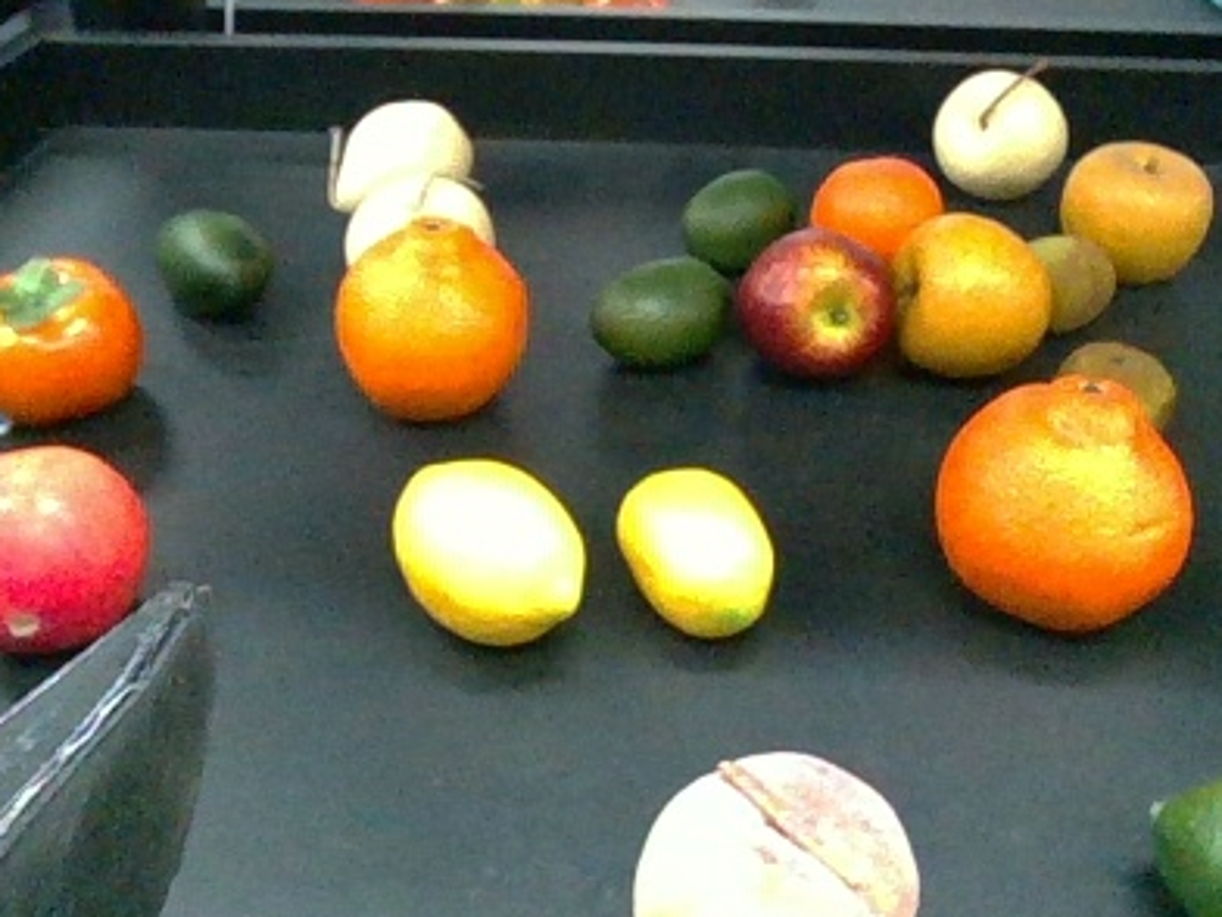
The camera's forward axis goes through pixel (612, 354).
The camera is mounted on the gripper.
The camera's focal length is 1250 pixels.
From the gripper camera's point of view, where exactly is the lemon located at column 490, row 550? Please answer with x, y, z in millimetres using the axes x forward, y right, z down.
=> [497, -48, 78]
